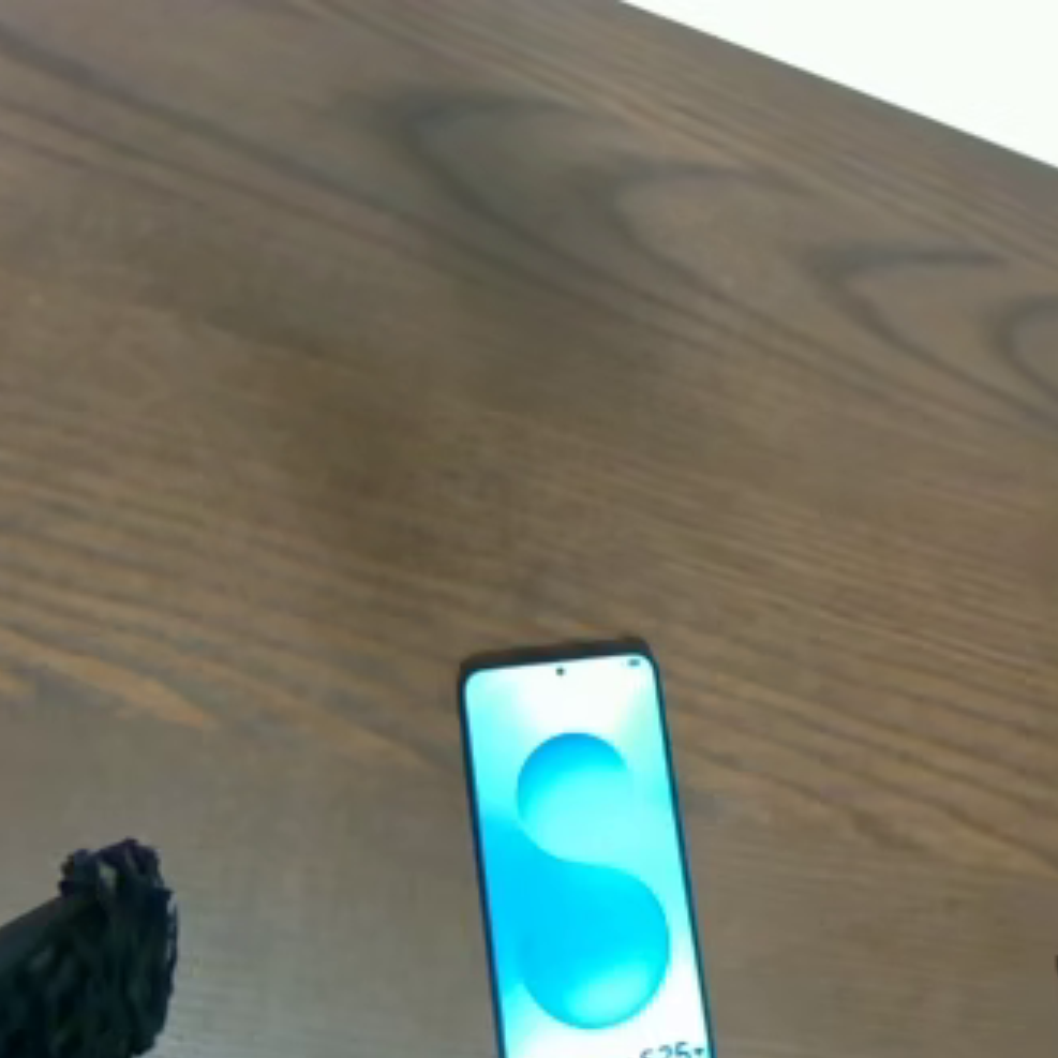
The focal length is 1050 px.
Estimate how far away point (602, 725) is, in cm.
38.3
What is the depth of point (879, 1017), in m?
0.40
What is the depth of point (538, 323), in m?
0.42
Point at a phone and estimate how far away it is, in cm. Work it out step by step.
Location: (602, 1027)
Edge pixels: (483, 894), (688, 869)
Size in pixels = √((688 - 483)² + (894 - 869)²) = 207 px
Actual size ≈ 7.4 cm
Depth = focal length × actual size / size in pixels = 1050 × 7.4 / 207 = 37.5 cm
